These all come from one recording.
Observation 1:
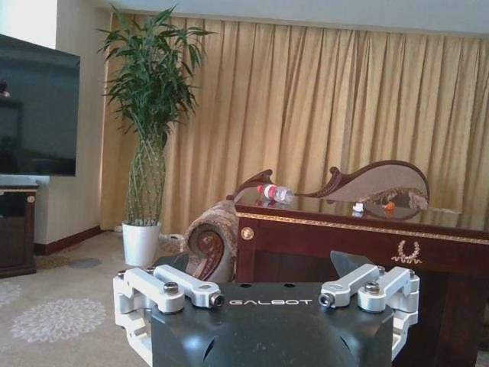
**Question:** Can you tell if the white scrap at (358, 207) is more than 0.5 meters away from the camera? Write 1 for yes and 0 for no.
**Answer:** 1

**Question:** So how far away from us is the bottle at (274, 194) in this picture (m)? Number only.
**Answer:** 1.15

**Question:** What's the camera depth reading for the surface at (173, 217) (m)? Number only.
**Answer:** 3.24

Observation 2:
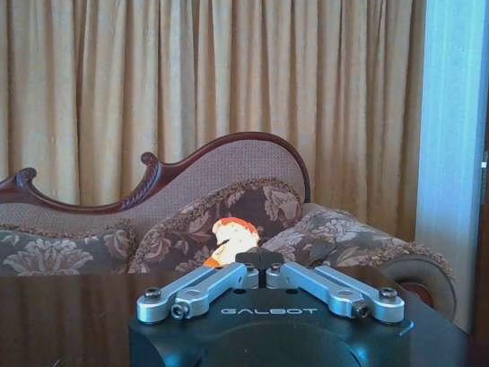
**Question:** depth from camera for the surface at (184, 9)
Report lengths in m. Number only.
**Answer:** 2.13

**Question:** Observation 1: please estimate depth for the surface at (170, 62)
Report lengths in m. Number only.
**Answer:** 2.52

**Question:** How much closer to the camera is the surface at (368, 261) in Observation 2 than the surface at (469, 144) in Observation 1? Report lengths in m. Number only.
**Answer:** 2.03

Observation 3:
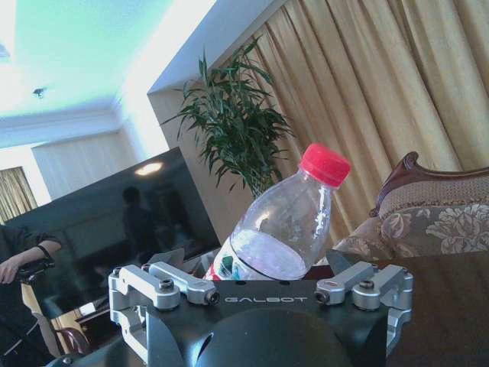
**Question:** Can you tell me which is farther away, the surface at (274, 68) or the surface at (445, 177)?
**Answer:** surface at (274, 68)

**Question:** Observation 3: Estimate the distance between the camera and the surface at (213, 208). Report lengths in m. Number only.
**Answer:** 2.94

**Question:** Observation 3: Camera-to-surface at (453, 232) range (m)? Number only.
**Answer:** 1.31

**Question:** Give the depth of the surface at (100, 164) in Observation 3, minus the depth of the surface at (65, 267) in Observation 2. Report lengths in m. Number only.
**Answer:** 1.83

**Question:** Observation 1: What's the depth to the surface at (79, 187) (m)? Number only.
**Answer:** 2.89

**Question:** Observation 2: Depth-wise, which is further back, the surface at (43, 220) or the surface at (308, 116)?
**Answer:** surface at (308, 116)

